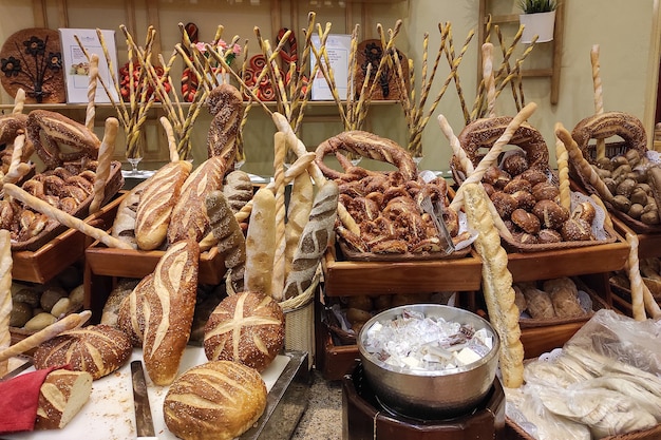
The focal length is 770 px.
Check whether the seeded bread roll near (170, 310) measures more than 0.08m from side to side. Return a boolean. True
What's the crusty baguette near (495, 285)'s width, in meters? Just the number. 0.07
What is the maximum extent of the long thin breadstick near (280, 218), in meters? Just the number. 0.42
Estimate how far from the lens the seeded bread roll near (170, 310) is. Measure in meters. Just the number. 1.81
Tell me how long the crusty baguette near (495, 285) is, end to end. Measure in meters. Just the number. 0.50
